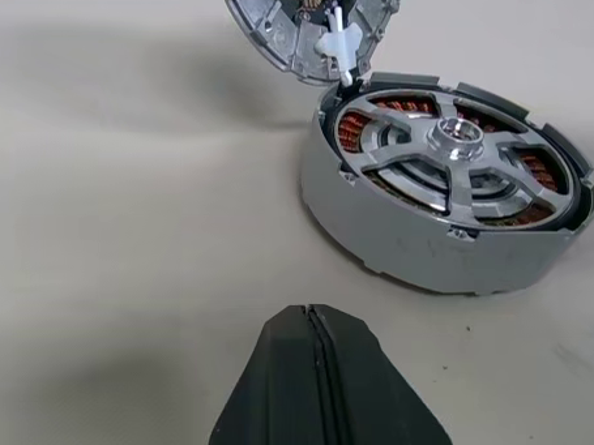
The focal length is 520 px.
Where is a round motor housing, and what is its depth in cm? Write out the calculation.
Location: (454, 196)
Edges: (308, 139), (580, 233)
Apparent span = √((580 − 308)² + (233 − 139)²) = 288 px
Physical span ≈ 8.9 cm
Depth = focal length × physical span ÷ apparent span = 520 × 8.9 ÷ 288 = 16.1 cm
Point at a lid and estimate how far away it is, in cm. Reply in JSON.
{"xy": [315, 20], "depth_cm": 18.1}
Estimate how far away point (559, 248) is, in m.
0.159
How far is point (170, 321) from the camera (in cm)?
13.9
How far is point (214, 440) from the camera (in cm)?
7.0
